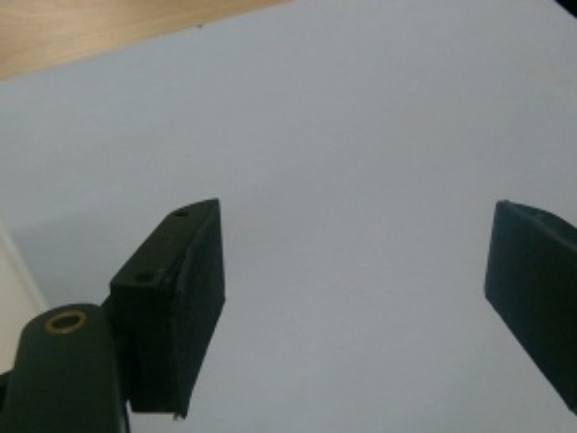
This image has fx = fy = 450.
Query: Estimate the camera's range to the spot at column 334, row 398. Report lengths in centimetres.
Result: approximately 23.1 cm
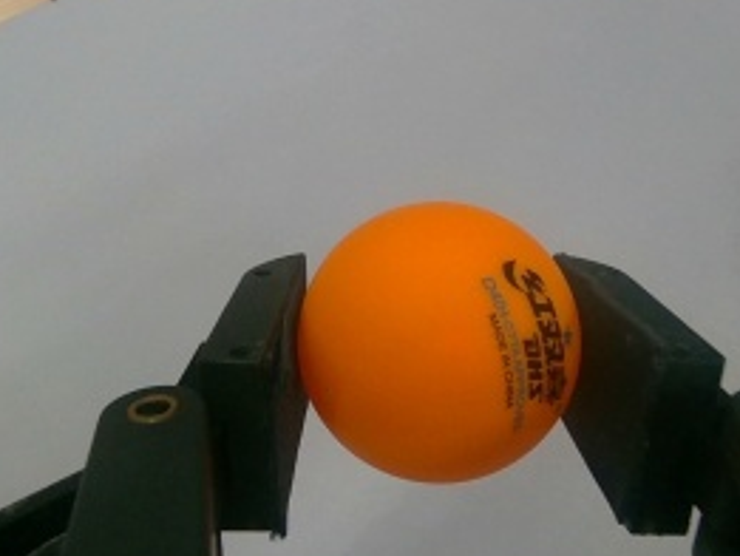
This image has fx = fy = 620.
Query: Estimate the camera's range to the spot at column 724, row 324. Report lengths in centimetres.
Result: approximately 24.4 cm
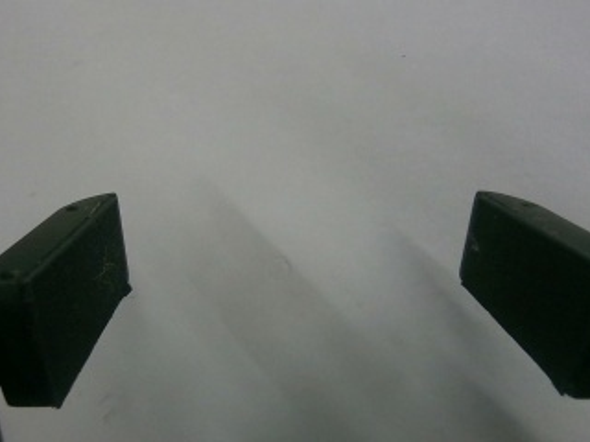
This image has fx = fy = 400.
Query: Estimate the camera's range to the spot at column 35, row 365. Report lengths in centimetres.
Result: approximately 6.1 cm
